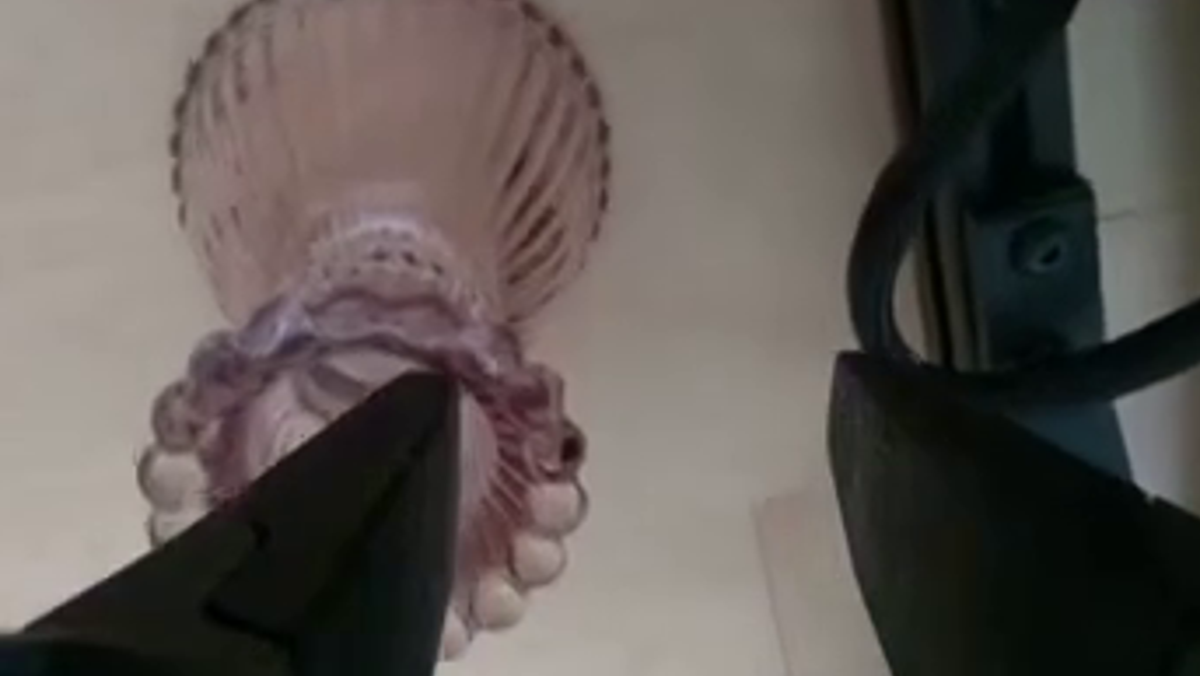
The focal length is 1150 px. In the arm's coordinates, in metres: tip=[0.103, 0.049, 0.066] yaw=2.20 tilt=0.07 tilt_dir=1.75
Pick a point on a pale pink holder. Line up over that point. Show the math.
Pale pink holder: at (393, 117)
Where the gripper would land: (577, 145)
Offset right in the image ≈ -0.027 m
Offset up in the image ≈ 0.006 m
Image right, in the arm's axes = (cos(yaw), sin(yaw)) = (cos(2.20), sin(2.20)) = (-0.589, 0.808)
Image up, in the arm's axes = (-sin(yaw), cos(yaw)) = (-0.808, -0.589)
Move = offset right * image right + offset up * image up = -0.027 * (-0.589, 0.808) + 0.006 * (-0.808, -0.589) = (0.011, -0.025) m
New position = tip + move = (0.103, 0.049) + (0.011, -0.025) = (0.114, 0.024) m
Length of the move = sqrt(0.011^2 + (-0.025)^2) = 0.027 m
Lined up already (within 0.02 m)? 0.027 >= 0.02, so no
